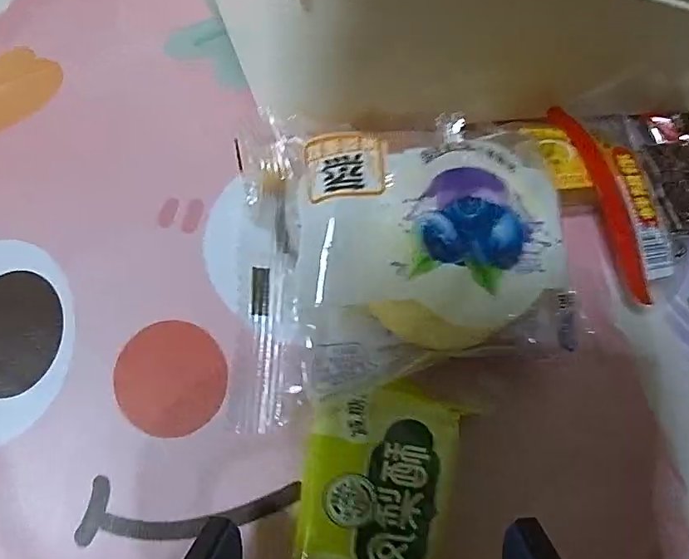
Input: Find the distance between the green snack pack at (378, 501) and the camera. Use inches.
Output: ~4.7 in
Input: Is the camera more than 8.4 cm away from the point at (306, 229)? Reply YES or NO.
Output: YES
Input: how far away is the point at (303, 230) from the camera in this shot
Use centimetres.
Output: ~12.0 cm
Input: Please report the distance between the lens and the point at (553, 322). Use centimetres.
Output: ~13.2 cm
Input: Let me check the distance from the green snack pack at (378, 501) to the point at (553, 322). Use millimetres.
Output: ~68 mm
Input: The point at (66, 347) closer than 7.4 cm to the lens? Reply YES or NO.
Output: NO
